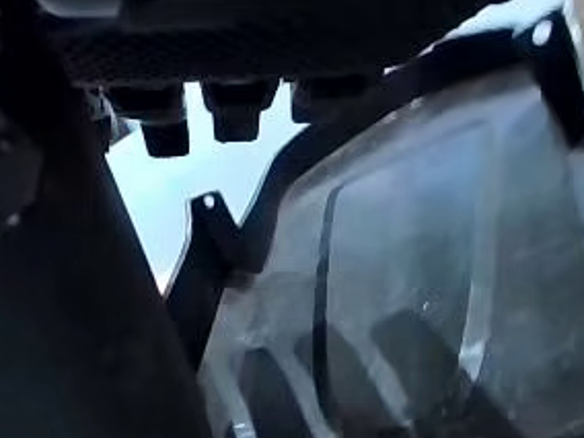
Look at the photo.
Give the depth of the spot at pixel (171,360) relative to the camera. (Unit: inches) approximately 2.6 inches
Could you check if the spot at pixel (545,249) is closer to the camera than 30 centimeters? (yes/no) yes
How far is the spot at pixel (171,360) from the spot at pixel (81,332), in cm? approximately 1.3 centimeters
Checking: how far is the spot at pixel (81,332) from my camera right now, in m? approximately 0.056 meters
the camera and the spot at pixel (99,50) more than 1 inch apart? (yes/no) yes
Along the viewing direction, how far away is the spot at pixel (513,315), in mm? approximately 158 millimeters
